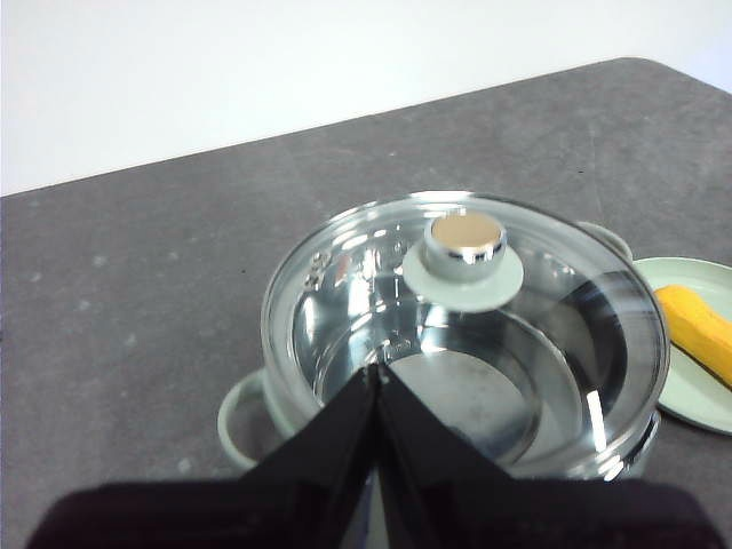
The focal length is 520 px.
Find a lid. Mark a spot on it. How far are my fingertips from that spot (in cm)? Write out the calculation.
Where the fingertips would meet: pixel (374, 380), depth ≈ 13.3 cm
Lid: pixel (544, 372), depth ≈ 39.6 cm
Forward = object depth − fingertip depth = 39.6 − 13.3 = 26.3 cm
Right of the fingertips ≈ 13.0 cm
Down from the fingertips ≈ 4.7 cm
Distance = √(forward² + right² + down²) = √(26.3² + 13.0² + 4.7²) = 29.7 cm
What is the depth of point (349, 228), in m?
0.385
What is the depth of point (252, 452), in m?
0.409
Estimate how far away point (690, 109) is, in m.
0.813
